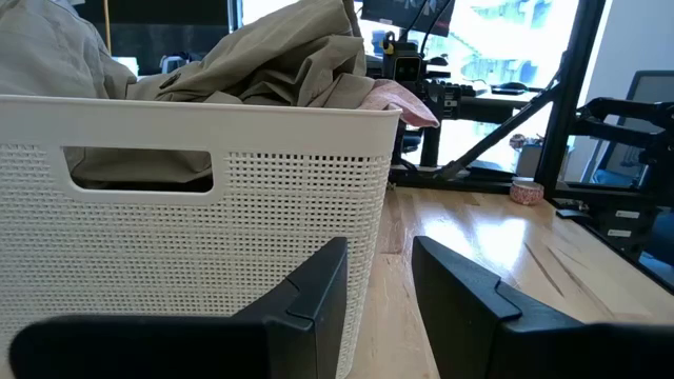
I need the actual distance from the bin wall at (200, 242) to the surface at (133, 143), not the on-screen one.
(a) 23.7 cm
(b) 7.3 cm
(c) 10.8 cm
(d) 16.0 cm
b
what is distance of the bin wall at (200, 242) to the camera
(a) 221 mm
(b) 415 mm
a
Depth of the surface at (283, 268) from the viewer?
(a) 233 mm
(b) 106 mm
a
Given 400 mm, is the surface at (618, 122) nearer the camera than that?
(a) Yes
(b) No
b
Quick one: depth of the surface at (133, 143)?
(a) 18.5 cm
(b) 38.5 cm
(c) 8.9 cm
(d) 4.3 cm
a
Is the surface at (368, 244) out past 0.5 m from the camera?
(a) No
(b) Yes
a
